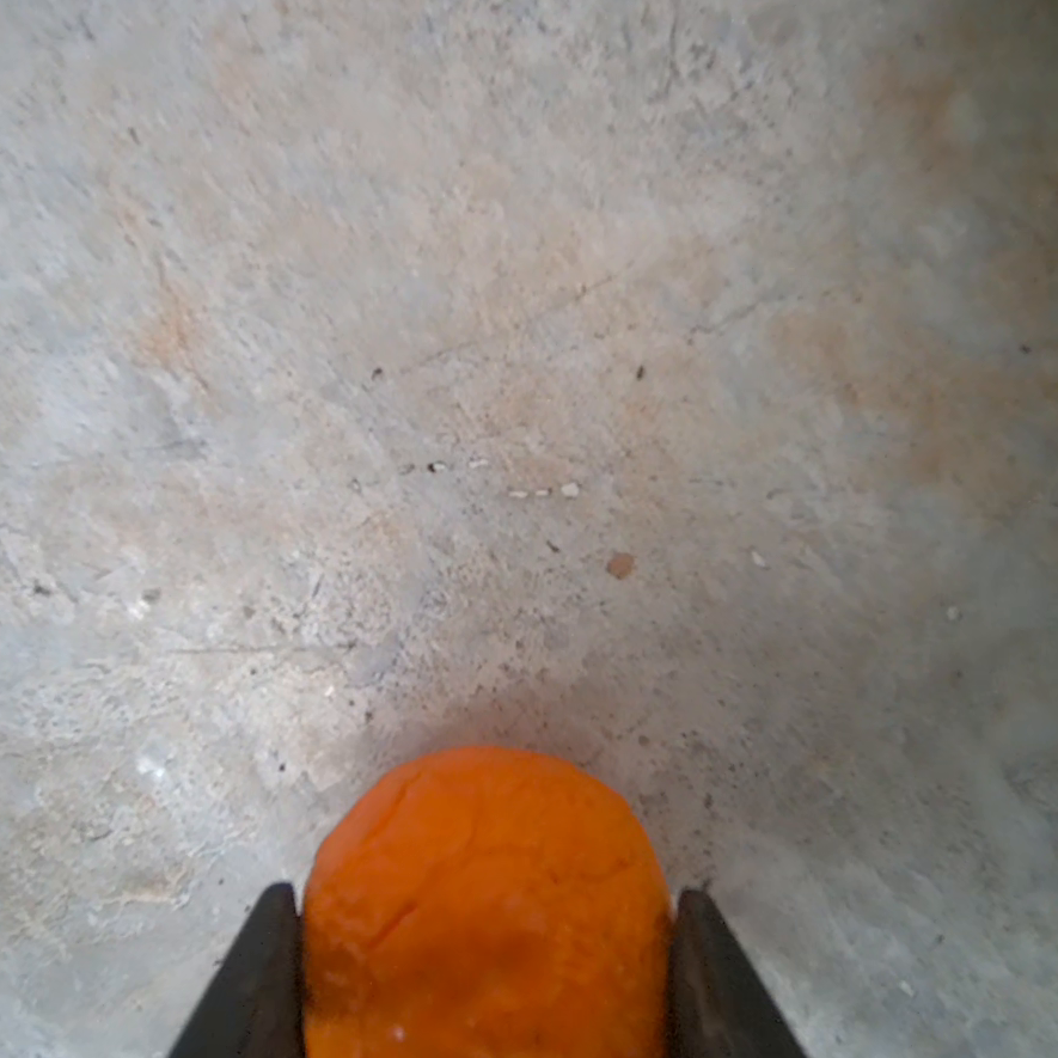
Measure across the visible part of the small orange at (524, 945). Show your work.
Real span ≈ 3.8 cm
Edges: (304, 945), (668, 945)
Span in the image = 668 − 304 = 364 px
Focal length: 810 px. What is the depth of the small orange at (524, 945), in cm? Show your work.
Depth = focal length × real span ÷ span in the image = 810 × 3.8 ÷ 364 = 8.5 cm
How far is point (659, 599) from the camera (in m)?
0.114
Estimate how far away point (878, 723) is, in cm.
11.6
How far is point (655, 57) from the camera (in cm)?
10.4
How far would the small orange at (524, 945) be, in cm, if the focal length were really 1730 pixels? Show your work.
Depth = focal length × real span ÷ span in the image = 1730 × 3.8 ÷ 364 = 18.1 cm
